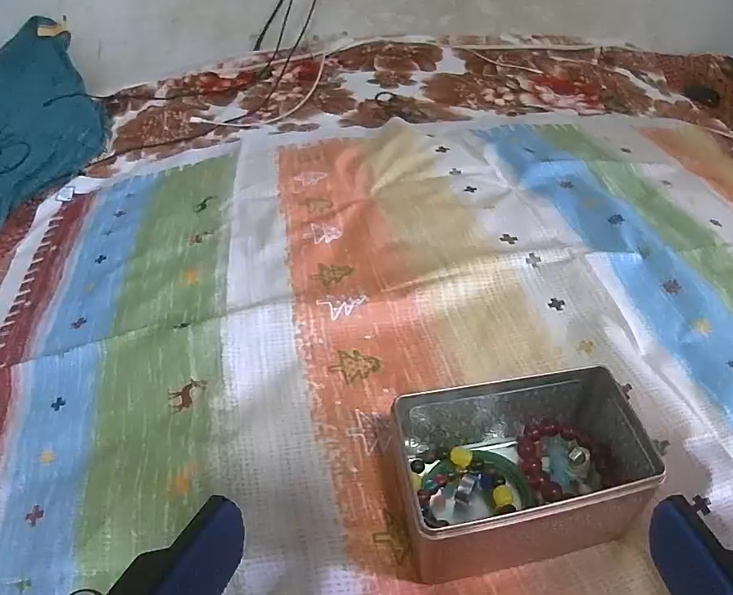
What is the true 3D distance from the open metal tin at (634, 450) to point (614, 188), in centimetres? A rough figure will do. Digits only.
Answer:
48
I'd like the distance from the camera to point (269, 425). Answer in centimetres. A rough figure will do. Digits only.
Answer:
34
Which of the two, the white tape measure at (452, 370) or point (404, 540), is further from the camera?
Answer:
not in the image
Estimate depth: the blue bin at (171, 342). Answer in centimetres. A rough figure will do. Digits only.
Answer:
not visible
